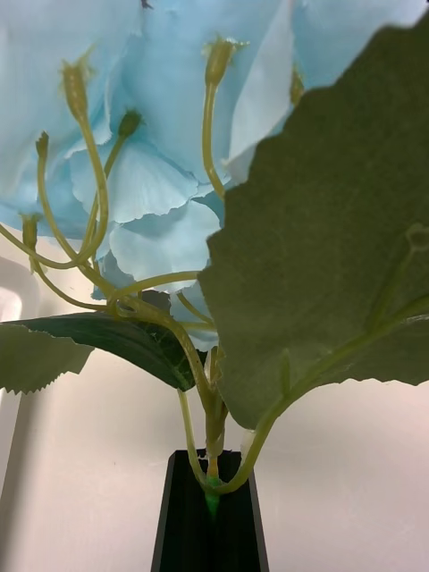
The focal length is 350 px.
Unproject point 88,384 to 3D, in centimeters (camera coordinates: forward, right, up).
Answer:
(26.8, -9.6, -7.6)

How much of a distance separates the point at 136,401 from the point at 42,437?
7.3cm

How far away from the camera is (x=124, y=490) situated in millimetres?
257

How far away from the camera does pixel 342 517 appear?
0.870ft

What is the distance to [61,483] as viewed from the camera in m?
0.254

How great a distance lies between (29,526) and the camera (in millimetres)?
248

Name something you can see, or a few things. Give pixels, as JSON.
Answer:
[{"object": "blue flower", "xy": [151, 134]}]

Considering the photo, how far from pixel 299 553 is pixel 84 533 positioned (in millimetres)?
159

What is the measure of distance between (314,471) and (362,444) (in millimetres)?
44

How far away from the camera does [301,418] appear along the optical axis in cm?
27.6

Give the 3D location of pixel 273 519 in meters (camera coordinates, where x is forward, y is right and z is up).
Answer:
(0.261, 0.046, -0.176)

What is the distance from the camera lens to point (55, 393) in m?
0.265

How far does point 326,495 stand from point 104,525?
16.8 centimetres

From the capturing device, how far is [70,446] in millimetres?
259

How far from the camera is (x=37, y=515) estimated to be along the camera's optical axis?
250 mm
